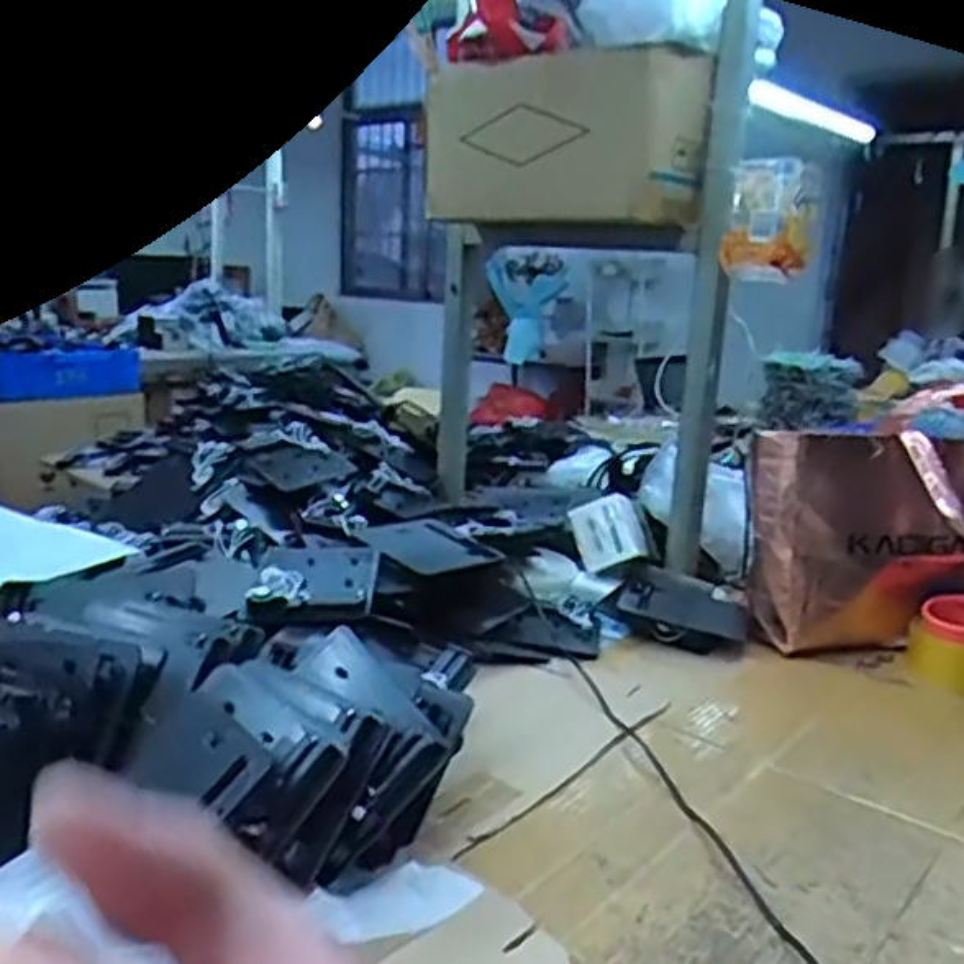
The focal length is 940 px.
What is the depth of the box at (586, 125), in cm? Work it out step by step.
Edges: (425, 136), (703, 136)
True span ≈ 32.7 cm
Span in pixels = 703 − 425 = 278 px
Distance from the camera = focal length × true span ÷ span in pixels = 940 × 32.7 ÷ 278 = 110.6 cm
